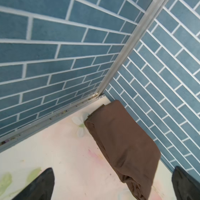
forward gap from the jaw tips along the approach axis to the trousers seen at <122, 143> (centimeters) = 29
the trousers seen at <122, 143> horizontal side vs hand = right
